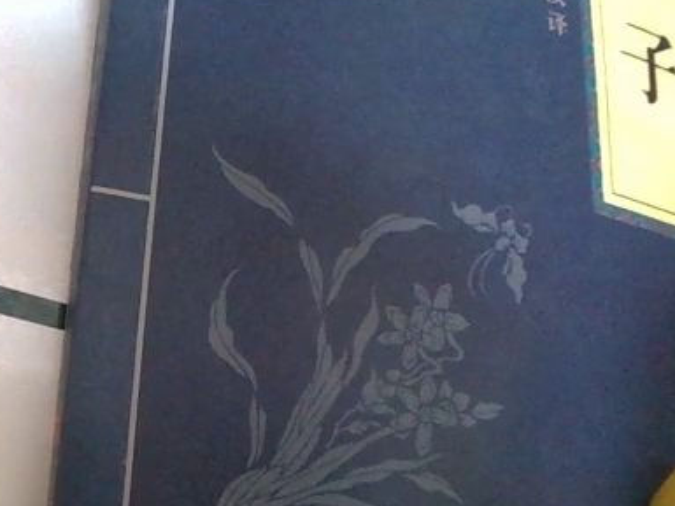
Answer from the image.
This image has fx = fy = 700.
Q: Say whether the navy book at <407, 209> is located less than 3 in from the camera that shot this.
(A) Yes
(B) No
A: B
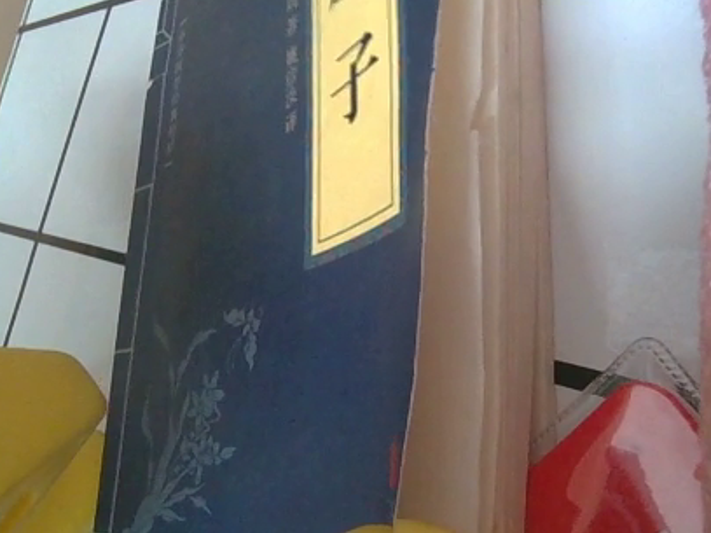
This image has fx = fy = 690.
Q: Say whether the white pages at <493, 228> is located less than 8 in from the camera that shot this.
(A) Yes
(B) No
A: A
